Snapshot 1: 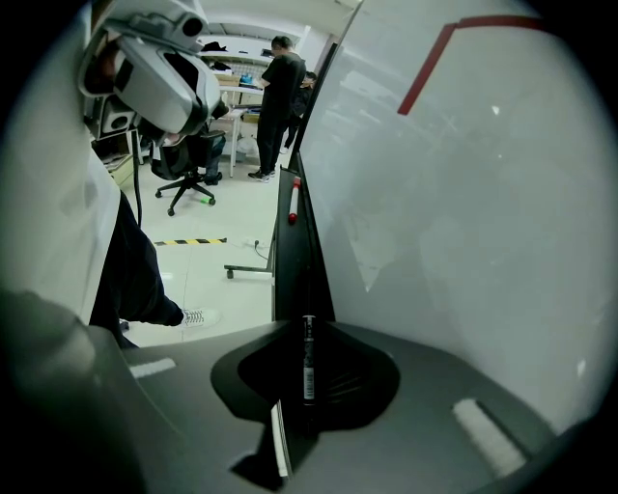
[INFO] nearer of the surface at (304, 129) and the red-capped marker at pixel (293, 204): The red-capped marker at pixel (293, 204)
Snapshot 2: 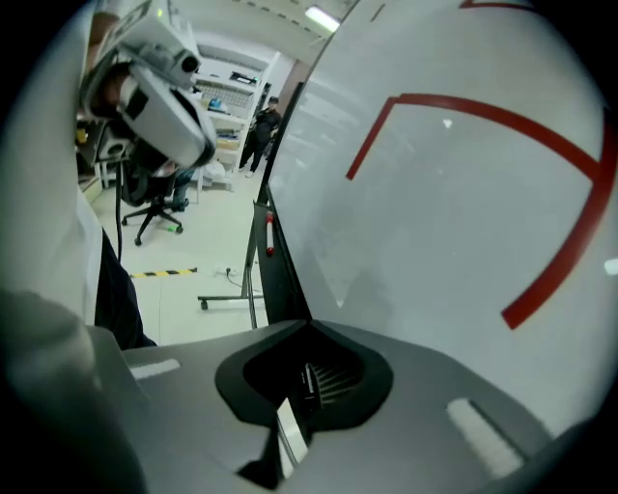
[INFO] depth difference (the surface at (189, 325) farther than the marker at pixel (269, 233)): 35.8 centimeters
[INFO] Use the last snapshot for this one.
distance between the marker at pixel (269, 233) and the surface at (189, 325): 82.6 centimeters
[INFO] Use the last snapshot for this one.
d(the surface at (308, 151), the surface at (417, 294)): 22.5 centimeters
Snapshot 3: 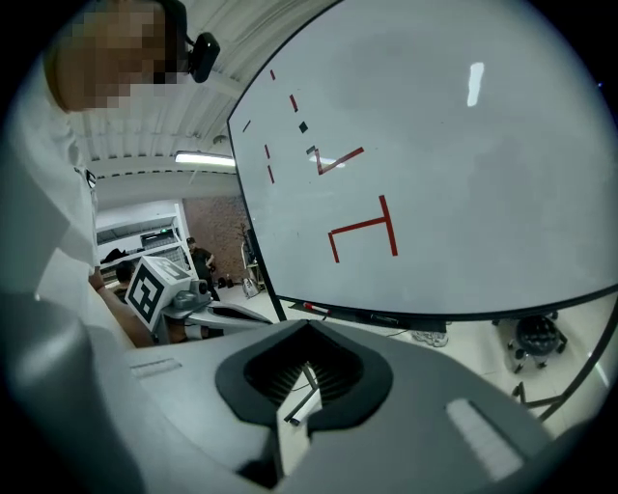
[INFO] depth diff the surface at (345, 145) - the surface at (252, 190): -25.8 centimeters
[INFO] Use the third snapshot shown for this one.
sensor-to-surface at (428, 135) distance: 16.8 centimeters
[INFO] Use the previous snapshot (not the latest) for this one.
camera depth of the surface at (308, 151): 19.9 centimeters
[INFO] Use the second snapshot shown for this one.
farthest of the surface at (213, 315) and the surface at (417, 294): The surface at (213, 315)
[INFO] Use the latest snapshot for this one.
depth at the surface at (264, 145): 41.8 centimeters
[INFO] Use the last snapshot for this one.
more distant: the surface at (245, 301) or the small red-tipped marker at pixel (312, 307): The surface at (245, 301)
